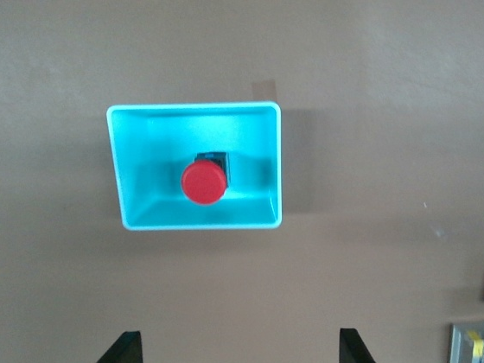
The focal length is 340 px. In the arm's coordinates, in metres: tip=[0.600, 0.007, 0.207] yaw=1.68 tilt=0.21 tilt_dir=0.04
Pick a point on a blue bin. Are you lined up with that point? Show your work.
Blue bin: pixel (158, 140)
Going straight down, the gripper lands at: (257, 209)
Error right in the image ~ -0.099 m
Error up in the image ~ 0.077 m
Image right, in the arm's axes = (cos(yaw), sin(yaw)) = (cos(1.68), sin(1.68)) = (-0.109, 0.994)
Image up, in the arm's axes = (-sin(yaw), cos(yaw)) = (-0.994, -0.109)
Move = error right * image right + error up * image up = -0.099 * (-0.109, 0.994) + 0.077 * (-0.994, -0.109) = (-0.066, -0.107) m
New position = tip + move = (0.600, 0.007) + (-0.066, -0.107) = (0.534, -0.100) m
Distance to move = sqrt((-0.066)**2 + (-0.107)**2) = 0.126 m
Lined up (within 0.02 m)? 0.126 >= 0.02, so no
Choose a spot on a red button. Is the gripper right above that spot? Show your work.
Red button: pixel (204, 179)
Going straight down, the gripper lands at: (257, 209)
Error right in the image ~ -0.040 m
Error up in the image ~ 0.052 m
Image right, in the arm's axes = (cos(yaw), sin(yaw)) = (cos(1.68), sin(1.68)) = (-0.109, 0.994)
Image up, in the arm's axes = (-sin(yaw), cos(yaw)) = (-0.994, -0.109)
Move = error right * image right + error up * image up = -0.040 * (-0.109, 0.994) + 0.052 * (-0.994, -0.109) = (-0.047, -0.045) m
New position = tip + move = (0.600, 0.007) + (-0.047, -0.045) = (0.553, -0.038) m
Distance to move = sqrt((-0.047)**2 + (-0.045)**2) = 0.065 m
Lined up (within 0.02 m)? 0.065 >= 0.02, so no
